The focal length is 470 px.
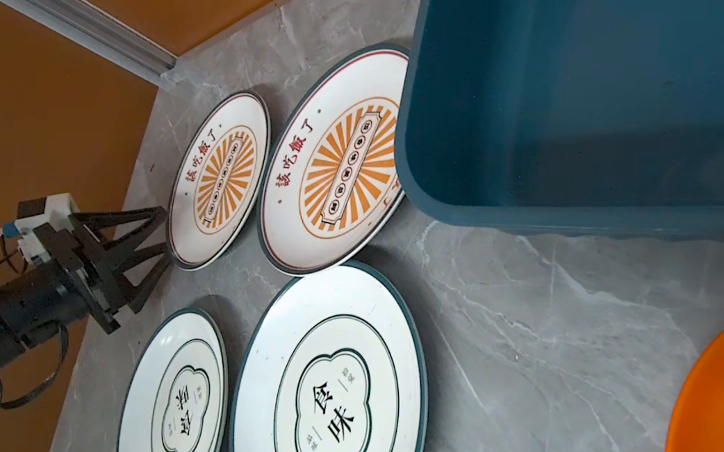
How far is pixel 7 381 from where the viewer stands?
638 mm

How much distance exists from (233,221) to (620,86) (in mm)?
364

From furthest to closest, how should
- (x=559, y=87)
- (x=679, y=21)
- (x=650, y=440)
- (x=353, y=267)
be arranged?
(x=353, y=267) → (x=559, y=87) → (x=679, y=21) → (x=650, y=440)

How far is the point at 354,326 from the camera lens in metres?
0.316

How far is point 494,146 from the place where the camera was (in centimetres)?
26.5

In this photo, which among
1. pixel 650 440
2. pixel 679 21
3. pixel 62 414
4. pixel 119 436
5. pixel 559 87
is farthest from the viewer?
pixel 62 414

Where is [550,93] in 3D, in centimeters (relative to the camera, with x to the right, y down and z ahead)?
(10.7, -7.0, 25.5)

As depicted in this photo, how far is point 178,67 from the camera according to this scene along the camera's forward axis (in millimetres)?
727

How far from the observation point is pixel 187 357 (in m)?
0.457

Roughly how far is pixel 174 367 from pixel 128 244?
11.7 centimetres

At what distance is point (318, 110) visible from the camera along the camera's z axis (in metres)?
0.422

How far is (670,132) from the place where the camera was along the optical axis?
0.203 m

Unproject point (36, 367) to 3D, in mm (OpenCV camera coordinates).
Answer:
(-414, 174, 658)

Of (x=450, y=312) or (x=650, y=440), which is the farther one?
(x=450, y=312)

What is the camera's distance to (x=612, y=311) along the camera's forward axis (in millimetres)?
206

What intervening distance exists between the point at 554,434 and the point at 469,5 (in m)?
0.220

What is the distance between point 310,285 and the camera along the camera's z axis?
34.6 cm

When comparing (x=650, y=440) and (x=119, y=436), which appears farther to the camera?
(x=119, y=436)

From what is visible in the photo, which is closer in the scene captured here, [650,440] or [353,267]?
[650,440]

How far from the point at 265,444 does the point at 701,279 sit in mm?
292

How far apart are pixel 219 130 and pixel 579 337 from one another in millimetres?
448

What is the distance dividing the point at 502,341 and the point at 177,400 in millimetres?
329

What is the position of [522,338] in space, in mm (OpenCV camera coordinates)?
(84, 55, 233)
